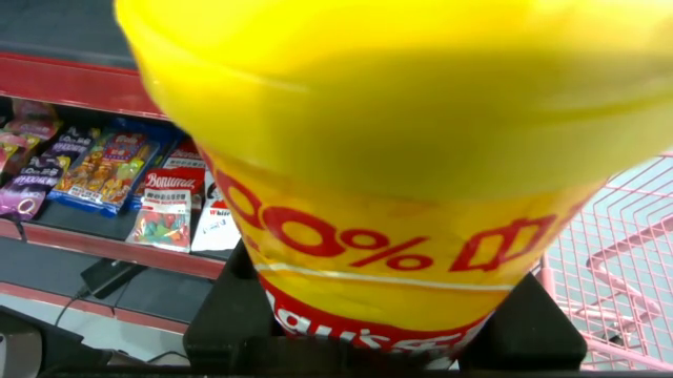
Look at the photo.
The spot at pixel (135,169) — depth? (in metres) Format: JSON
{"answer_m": 0.725}
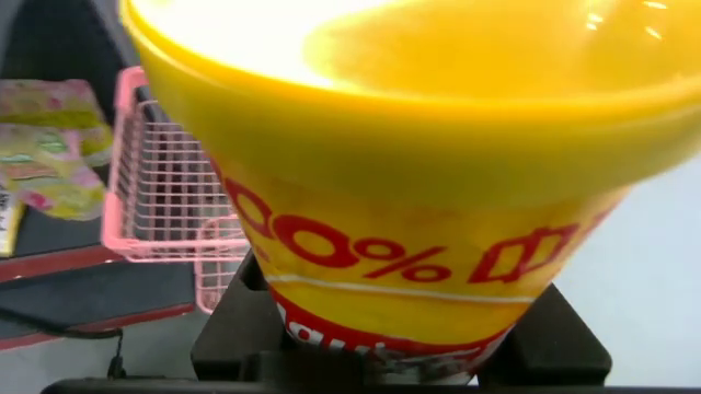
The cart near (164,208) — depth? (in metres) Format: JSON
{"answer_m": 0.616}
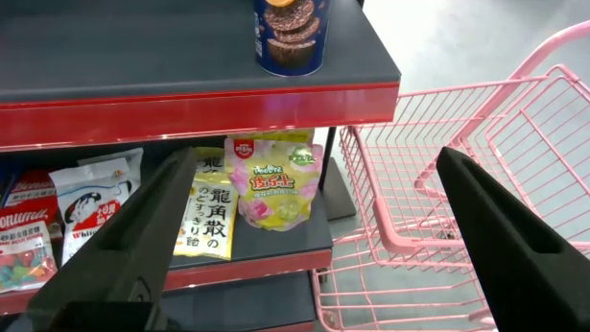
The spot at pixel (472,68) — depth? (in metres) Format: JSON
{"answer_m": 1.953}
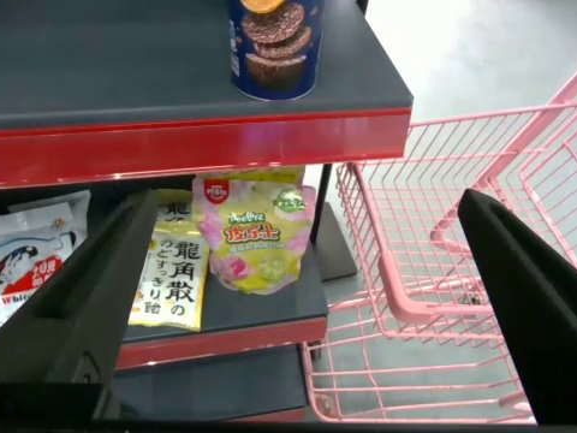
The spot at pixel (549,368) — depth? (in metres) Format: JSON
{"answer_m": 0.086}
